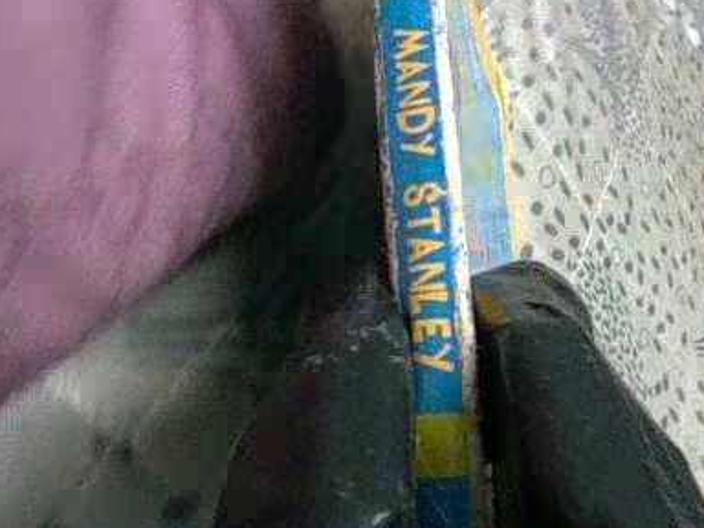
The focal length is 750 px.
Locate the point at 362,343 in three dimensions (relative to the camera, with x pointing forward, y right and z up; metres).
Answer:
(0.072, 0.001, -0.008)

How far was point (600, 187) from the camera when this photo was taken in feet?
0.905

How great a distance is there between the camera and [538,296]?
0.269ft

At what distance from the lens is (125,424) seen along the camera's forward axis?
0.114 metres

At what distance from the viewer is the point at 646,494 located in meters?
0.060

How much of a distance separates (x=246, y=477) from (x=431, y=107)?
43 millimetres

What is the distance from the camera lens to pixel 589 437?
6.4 cm

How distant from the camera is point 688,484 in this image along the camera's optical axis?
65 mm

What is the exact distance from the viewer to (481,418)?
7.6 cm

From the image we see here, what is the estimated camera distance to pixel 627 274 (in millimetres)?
279

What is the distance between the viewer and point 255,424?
0.069 m

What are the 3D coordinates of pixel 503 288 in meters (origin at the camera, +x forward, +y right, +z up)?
(0.082, 0.017, -0.003)

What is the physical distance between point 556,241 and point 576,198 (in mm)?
27

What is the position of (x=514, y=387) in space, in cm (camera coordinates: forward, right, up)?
(7.0, 1.5, -1.2)
